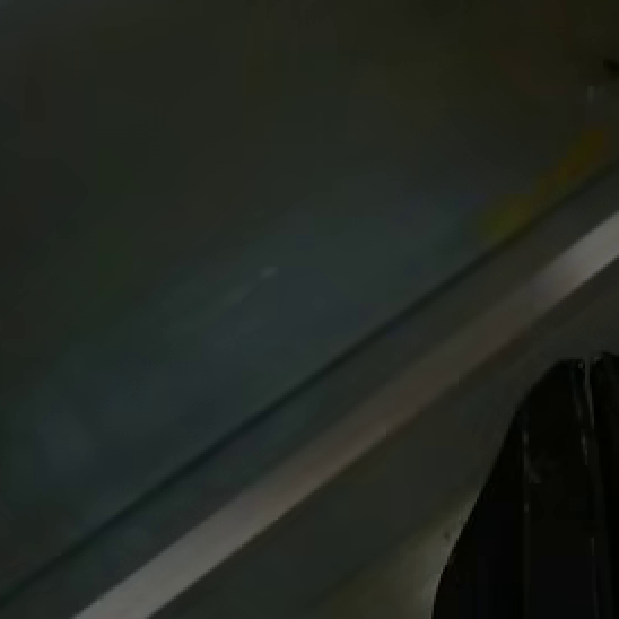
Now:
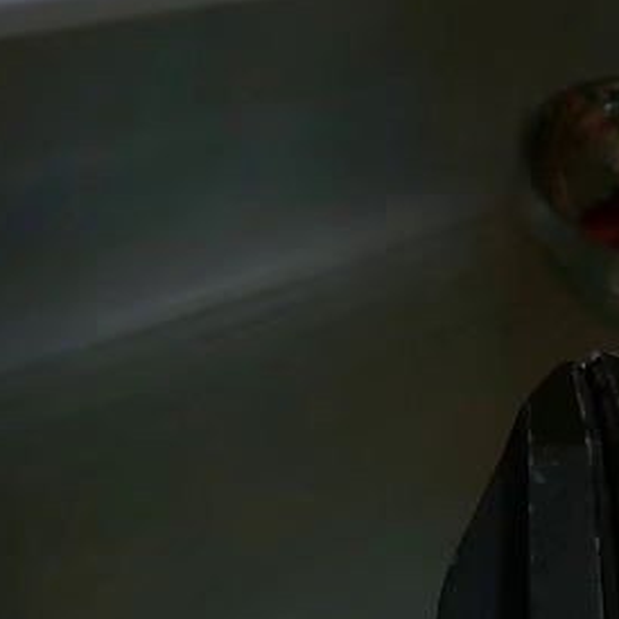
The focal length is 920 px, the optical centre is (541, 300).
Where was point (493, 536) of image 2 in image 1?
on the gripper
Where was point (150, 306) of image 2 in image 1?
out of view
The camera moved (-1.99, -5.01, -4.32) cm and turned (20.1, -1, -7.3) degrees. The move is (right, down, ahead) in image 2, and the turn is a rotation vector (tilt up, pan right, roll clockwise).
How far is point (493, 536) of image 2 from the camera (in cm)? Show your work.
In image 1: it moves with the camera, so can't triangulate
Depth ≈ 7.9 cm
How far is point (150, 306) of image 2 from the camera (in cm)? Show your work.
In image 1: out of view, so can't triangulate
Depth ≈ 42.1 cm
